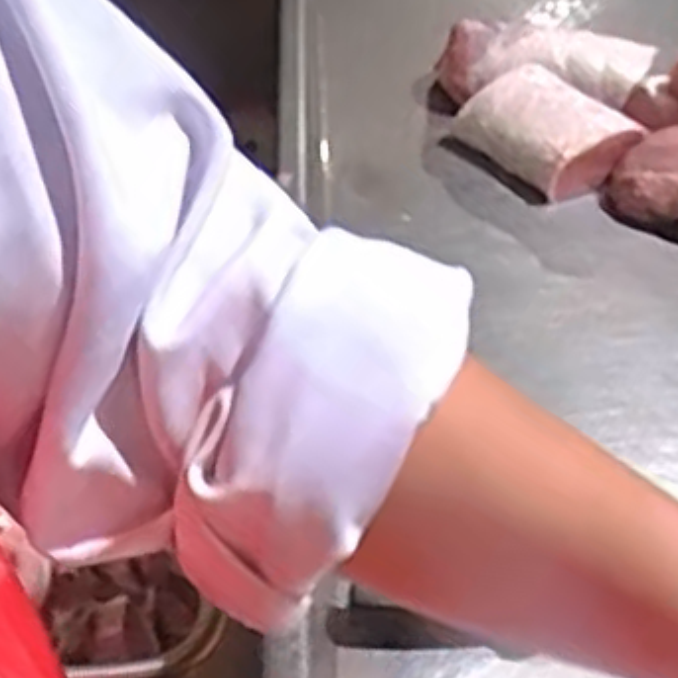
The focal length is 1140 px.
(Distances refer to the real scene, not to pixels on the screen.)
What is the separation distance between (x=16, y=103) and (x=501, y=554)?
18.6 centimetres

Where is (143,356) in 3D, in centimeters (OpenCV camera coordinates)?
(-6.0, 0.6, 35.3)

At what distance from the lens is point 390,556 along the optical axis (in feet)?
1.181

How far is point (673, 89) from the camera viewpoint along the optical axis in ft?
3.662

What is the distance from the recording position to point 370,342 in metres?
0.346

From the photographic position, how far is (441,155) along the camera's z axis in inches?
45.81

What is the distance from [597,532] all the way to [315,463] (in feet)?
0.276

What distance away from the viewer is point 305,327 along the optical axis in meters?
0.348

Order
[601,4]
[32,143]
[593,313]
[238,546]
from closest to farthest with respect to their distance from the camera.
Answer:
[32,143]
[238,546]
[593,313]
[601,4]

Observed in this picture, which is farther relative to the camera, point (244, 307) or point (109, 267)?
point (244, 307)

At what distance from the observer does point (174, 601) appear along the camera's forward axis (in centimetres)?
137.9

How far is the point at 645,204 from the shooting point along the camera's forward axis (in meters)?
1.059

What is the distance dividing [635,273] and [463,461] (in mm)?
713

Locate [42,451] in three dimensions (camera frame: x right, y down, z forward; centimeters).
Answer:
(-9.2, 3.5, 35.5)

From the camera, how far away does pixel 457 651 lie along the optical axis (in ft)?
2.235

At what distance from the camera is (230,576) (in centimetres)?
36.4

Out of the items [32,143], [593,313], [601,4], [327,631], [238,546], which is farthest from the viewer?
[601,4]

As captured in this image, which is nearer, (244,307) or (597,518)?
(597,518)

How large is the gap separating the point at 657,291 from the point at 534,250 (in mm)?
120

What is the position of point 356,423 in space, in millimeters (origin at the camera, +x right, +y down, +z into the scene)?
(5, 25, 327)

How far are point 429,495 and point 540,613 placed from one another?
5.0 cm

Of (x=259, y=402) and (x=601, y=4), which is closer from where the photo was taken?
(x=259, y=402)

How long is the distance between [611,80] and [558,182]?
0.145m
